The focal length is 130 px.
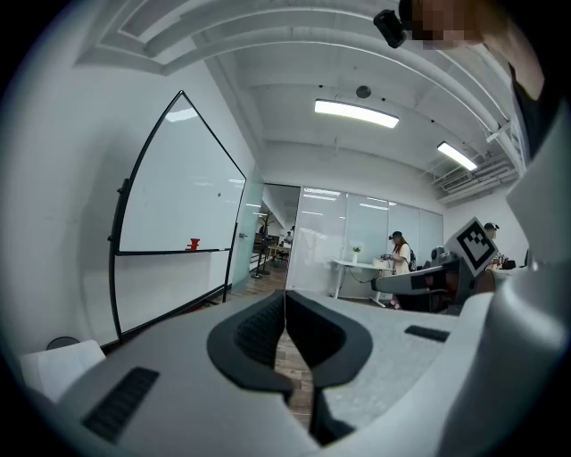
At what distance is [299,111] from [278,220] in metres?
2.691

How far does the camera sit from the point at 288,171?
10.270 ft

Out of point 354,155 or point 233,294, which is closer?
point 233,294

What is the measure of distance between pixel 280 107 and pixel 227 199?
2234 mm

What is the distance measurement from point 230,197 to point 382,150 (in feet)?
11.752

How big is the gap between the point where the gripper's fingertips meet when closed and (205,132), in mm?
1135

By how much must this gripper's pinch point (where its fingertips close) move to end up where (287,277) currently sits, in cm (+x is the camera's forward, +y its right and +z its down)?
(276.0, 7.6, 108.8)

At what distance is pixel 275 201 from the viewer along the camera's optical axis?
382.5 centimetres

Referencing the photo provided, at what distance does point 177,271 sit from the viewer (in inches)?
41.11

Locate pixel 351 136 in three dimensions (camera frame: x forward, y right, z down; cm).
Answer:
(255.2, 155.2, -204.8)

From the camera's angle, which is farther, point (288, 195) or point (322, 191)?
point (288, 195)

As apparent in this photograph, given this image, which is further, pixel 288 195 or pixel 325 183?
pixel 288 195

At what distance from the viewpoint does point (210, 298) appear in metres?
1.633

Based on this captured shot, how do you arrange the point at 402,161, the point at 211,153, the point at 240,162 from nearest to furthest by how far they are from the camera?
the point at 211,153, the point at 240,162, the point at 402,161

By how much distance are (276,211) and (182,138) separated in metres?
3.222

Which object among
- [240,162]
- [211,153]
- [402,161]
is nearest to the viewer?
[211,153]

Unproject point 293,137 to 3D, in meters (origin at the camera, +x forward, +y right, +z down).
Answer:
(2.841, 0.217, -2.096)

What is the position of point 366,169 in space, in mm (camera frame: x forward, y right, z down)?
(2966, 2089, -1439)

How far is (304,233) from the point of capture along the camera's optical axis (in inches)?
116.25

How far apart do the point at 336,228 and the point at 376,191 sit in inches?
55.29

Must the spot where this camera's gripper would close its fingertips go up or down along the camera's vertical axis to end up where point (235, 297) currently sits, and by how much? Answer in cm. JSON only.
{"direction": "down", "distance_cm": 111.5}

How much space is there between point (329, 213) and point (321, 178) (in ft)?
2.888

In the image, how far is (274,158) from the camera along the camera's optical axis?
3.204 metres

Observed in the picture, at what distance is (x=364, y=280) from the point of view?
266.9 cm

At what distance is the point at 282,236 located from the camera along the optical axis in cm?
394.3

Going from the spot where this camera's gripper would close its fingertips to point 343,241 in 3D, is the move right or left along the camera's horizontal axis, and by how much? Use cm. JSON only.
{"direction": "right", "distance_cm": 133.0}

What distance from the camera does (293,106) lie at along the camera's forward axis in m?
2.056
